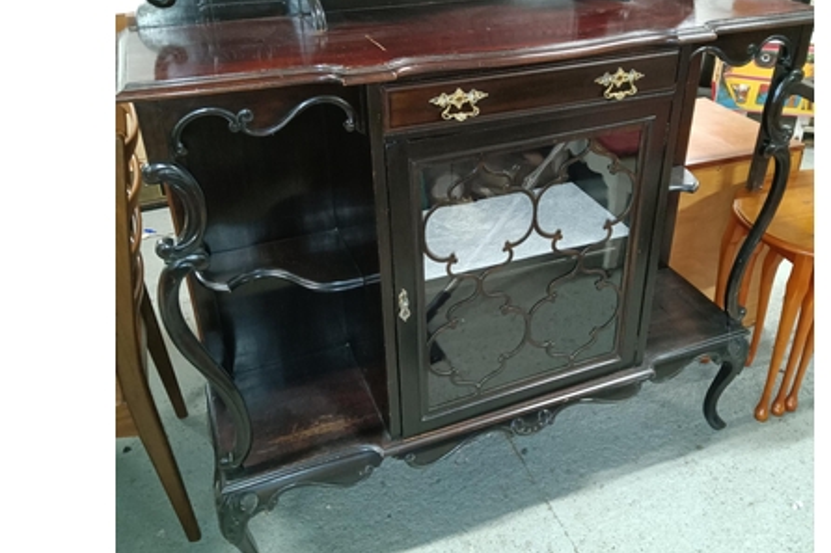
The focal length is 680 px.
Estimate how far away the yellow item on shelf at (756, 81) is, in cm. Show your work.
Endpoints: (713, 78), (814, 78)
Real size ≈ 38.5 cm
Apparent size = 814 - 713 = 101 px
Depth = focal length · real size / apparent size = 680 · 38.5 / 101 = 259.2 cm
